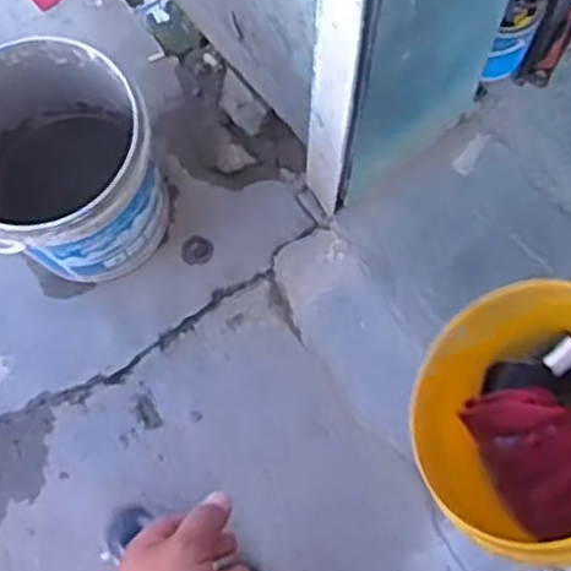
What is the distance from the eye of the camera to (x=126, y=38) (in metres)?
1.67

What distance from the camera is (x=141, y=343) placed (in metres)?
1.54

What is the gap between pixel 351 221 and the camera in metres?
1.52

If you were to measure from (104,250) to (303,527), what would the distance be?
0.54 meters

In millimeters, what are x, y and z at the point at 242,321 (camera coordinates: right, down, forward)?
(-75, 62, 1548)

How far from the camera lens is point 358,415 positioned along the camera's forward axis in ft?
4.85

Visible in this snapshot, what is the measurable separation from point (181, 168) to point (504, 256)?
594 mm

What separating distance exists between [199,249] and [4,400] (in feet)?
1.36

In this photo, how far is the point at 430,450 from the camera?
2.904ft

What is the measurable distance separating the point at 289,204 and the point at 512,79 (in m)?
0.47

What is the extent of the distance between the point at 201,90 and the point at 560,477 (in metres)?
1.02

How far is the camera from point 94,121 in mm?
1404

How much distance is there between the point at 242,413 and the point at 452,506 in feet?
2.26

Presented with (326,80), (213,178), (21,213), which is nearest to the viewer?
(326,80)

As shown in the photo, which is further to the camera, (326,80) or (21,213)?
(21,213)

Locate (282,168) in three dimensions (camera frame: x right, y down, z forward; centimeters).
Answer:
(-0.6, -21.3, 159.8)

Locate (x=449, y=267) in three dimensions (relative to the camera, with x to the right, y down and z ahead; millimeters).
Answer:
(281, -31, 1512)

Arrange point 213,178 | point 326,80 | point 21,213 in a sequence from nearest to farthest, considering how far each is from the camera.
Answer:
point 326,80 → point 21,213 → point 213,178

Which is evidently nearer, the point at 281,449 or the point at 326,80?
the point at 326,80

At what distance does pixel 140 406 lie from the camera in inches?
59.68

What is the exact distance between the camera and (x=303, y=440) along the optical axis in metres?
1.48

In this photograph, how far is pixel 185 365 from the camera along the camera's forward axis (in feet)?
5.00

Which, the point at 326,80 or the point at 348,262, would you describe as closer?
the point at 326,80
